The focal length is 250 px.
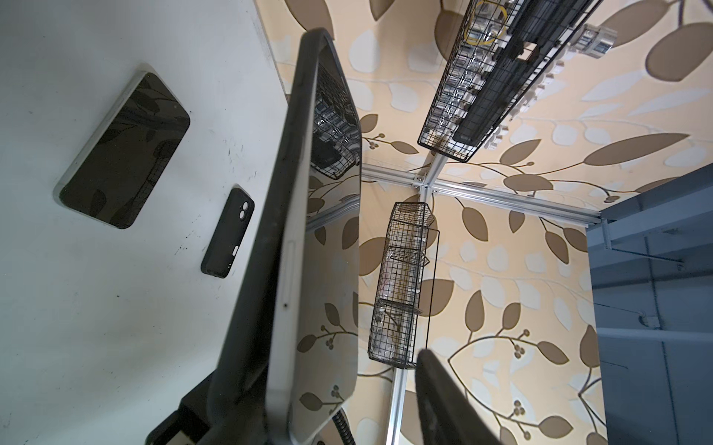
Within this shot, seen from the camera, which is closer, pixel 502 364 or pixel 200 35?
pixel 200 35

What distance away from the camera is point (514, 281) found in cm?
73.5

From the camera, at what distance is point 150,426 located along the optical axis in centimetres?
36.1

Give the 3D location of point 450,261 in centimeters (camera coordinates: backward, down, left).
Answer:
(-75.0, 11.1, -28.5)

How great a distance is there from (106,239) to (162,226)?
6.4 centimetres

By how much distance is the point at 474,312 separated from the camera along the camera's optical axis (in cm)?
70.5

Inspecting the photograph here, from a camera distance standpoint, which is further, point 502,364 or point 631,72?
point 502,364

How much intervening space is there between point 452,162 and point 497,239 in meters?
0.273

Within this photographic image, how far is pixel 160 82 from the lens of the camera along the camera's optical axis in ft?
0.867

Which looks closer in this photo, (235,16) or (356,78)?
(235,16)

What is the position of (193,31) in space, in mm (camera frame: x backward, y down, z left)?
(-307, -221, 201)

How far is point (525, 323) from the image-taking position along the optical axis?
698 mm

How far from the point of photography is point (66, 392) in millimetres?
243

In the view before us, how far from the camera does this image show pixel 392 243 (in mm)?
720

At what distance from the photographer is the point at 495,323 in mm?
696

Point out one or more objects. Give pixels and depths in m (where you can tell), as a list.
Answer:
- cased phone (328, 288)
- walls (501, 270): 0.746 m

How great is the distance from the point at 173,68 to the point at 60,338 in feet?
0.925

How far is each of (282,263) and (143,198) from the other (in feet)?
0.968
